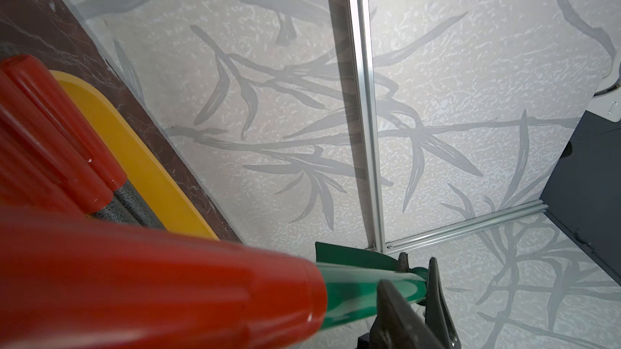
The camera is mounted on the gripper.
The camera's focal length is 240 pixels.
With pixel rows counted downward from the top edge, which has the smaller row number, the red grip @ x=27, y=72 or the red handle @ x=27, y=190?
the red grip
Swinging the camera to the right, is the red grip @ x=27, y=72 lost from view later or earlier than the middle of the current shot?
earlier
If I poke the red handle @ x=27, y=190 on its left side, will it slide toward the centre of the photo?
yes
